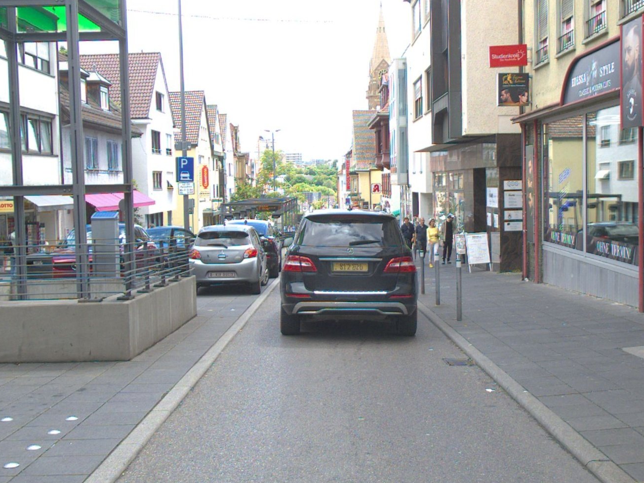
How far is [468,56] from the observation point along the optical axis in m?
21.6

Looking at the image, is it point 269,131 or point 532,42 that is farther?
point 269,131

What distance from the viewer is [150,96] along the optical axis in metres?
53.8

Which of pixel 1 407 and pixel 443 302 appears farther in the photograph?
pixel 443 302

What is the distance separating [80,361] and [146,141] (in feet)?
149

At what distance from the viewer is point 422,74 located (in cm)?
3102

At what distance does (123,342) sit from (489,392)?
13.3 ft

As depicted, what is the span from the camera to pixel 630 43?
11271mm

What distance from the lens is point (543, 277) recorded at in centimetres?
1769

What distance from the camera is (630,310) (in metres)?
11.9

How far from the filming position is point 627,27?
11.4 m

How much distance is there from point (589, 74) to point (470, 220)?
49.6ft

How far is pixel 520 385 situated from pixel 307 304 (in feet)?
11.4

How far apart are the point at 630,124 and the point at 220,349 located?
6.61m

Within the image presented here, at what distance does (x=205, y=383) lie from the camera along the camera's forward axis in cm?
773

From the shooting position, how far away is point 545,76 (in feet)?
55.6

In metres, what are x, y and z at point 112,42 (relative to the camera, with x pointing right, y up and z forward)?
(-3.18, 2.89, 12.16)

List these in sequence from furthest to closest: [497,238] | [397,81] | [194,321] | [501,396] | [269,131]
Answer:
1. [269,131]
2. [397,81]
3. [497,238]
4. [194,321]
5. [501,396]

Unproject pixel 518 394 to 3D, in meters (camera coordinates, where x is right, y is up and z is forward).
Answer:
(1.80, -1.33, 7.27)

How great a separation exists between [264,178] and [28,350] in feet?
163

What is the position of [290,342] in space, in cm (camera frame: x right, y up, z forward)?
(-41, -126, 1049)

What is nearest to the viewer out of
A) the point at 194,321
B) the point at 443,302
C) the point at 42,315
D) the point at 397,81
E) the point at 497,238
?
the point at 42,315

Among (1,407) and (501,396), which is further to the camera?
(501,396)
